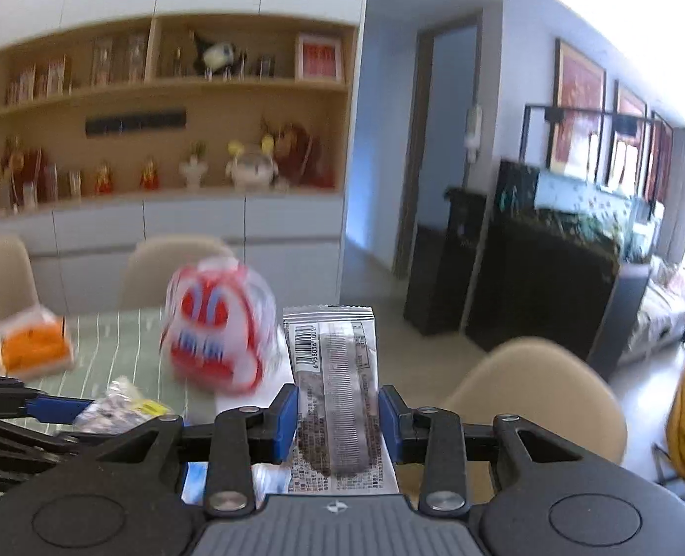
lens-to-spot at [427, 265] distance:
7.8 feet
measured depth of the spot at [267, 457]:
0.3 feet
nearer the camera, the spot at [366, 154] or the spot at [191, 175]:
The spot at [191, 175]
the spot at [639, 365] ↔ the spot at [191, 175] distance:
10.8 feet
nearer of the spot at [253, 443] and the spot at [639, 365]:
The spot at [253, 443]
depth at the spot at [394, 261]:
11.4 feet
